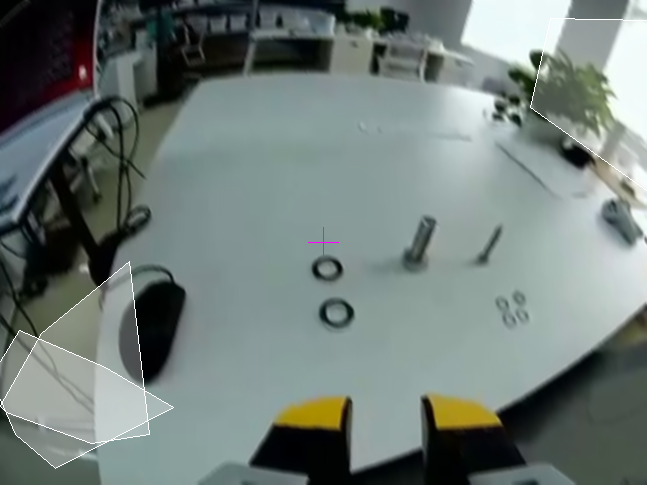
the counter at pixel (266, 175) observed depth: 0.487 meters
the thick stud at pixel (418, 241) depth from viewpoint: 0.330 meters
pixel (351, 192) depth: 0.462 meters
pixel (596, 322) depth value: 0.291 meters
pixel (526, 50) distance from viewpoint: 2.469 meters
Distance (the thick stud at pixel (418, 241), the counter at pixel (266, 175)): 0.279 meters
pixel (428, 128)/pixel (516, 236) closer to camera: Pixel (516, 236)
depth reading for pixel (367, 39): 2.574 meters
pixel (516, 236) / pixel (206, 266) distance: 0.457 meters
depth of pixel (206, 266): 0.345 meters
